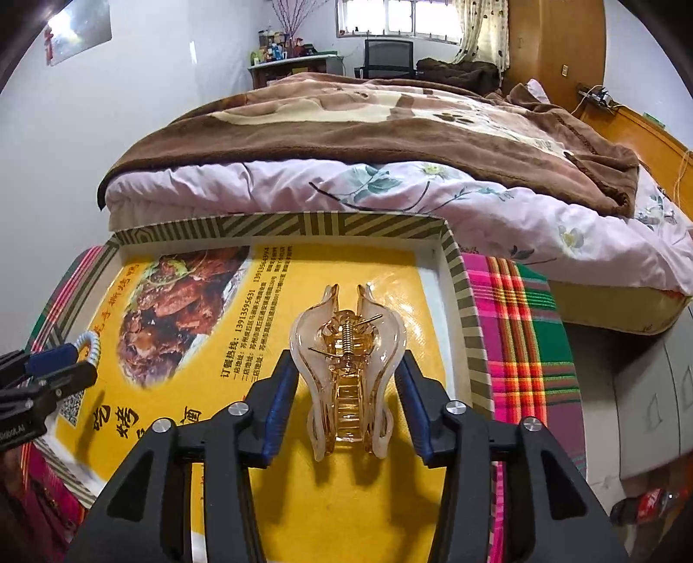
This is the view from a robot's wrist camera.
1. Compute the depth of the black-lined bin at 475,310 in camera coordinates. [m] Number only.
not in frame
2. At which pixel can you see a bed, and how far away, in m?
389,190, 0.382 metres
